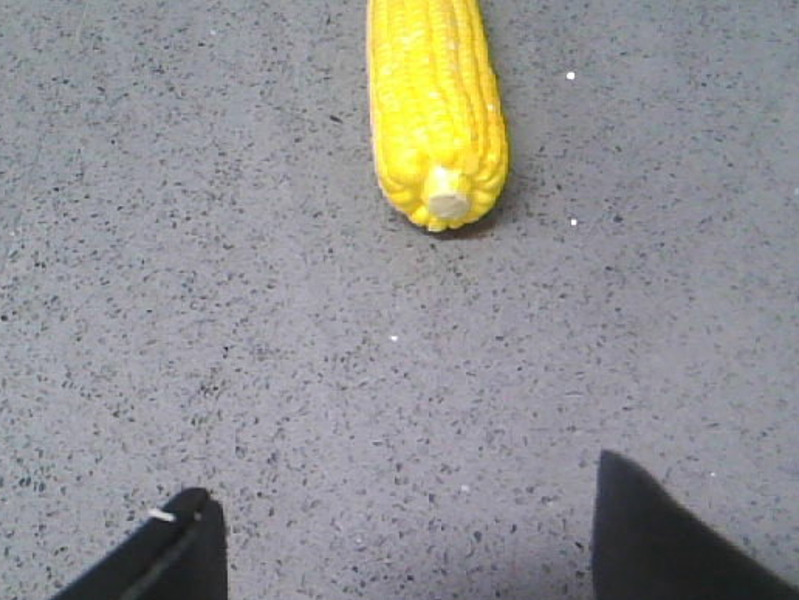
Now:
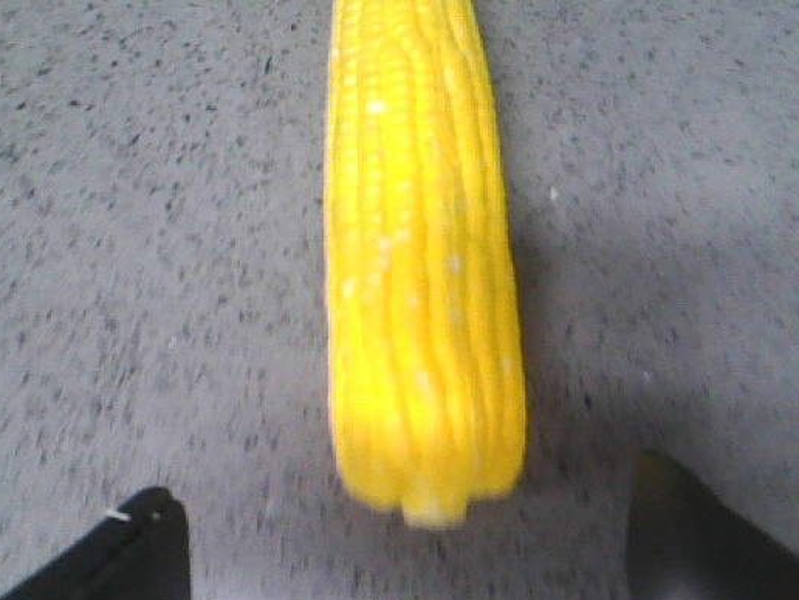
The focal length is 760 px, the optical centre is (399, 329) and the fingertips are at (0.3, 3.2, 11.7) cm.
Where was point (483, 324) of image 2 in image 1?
[474, 82]
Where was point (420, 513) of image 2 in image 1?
[435, 189]
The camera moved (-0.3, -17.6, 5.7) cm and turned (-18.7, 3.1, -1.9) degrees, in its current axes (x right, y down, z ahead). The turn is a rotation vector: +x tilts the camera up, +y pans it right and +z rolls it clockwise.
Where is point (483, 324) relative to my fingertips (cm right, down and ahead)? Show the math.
Same point in image 1: (474, 82)
Lens distortion: small
Without the rotation = (474, 82) rotated by (18.7, -3.1, 1.9) degrees = (457, -233)
Parallax in y = -233 - 324 = -557 px
Pixels from centre = -233 - 329 = -562 px
Depth = (focal length * move down - pixels from centre * move ahead) / parallax = (760 * (-17.6) - (-562) * 5.7) / (-557) = (-13376 - (-3203.4)) / (-557) = -10172.6 / (-557) = 18.3 cm
Right of the camera = (x - centre x) * depth / focal length = (483 - 399) * 18.3 / 760 = 2.0 cm
Down from the camera = (y - centre y) * depth / focal length = (324 - 329) * 18.3 / 760 = -0.1 cm
From the fingertips = (right, down, depth) - fingertips = (2.0, -0.1, 18.3) - (0.3, 3.2, 11.7) = (1.7, -3.3, 6.6) cm
If I closed now, would that point be between the fingertips? no
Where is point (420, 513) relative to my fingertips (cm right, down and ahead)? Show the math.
Same point in image 1: (435, 189)
Lens distortion: small
Without the rotation = (435, 189) rotated by (18.7, -3.1, 1.9) degrees = (405, -93)
Parallax in y = -93 - 513 = -606 px
Pixels from centre = -93 - 329 = -422 px
Depth = (focal length * move down - pixels from centre * move ahead) / parallax = (760 * (-17.6) - (-422) * 5.7) / (-606) = (-13376 - (-2405.4)) / (-606) = -10970.6 / (-606) = 18.1 cm
Right of the camera = (x - centre x) * depth / focal length = (420 - 399) * 18.1 / 760 = 0.5 cm
Down from the camera = (y - centre y) * depth / focal length = (513 - 329) * 18.1 / 760 = 4.4 cm
From the fingertips = (right, down, depth) - fingertips = (0.5, 4.4, 18.1) - (0.3, 3.2, 11.7) = (0.2, 1.2, 6.4) cm
If I closed now, would that point be between the fingertips? no
